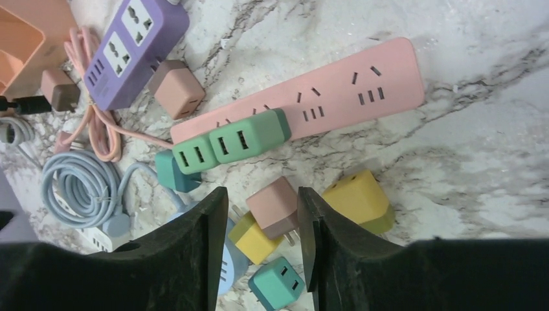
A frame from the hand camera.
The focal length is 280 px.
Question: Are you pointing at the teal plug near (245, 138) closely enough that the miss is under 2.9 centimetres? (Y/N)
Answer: Y

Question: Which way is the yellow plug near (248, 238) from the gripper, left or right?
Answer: left

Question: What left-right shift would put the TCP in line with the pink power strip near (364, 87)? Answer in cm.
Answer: right 6.5 centimetres

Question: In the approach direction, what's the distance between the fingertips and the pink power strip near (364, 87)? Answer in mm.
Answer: 69 millimetres

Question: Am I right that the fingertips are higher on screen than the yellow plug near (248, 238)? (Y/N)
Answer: Y

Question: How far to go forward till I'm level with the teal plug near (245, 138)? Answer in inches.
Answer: 1.8 inches

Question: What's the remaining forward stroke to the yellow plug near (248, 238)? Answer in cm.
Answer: 3.4 centimetres

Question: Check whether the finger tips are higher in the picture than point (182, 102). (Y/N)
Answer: N

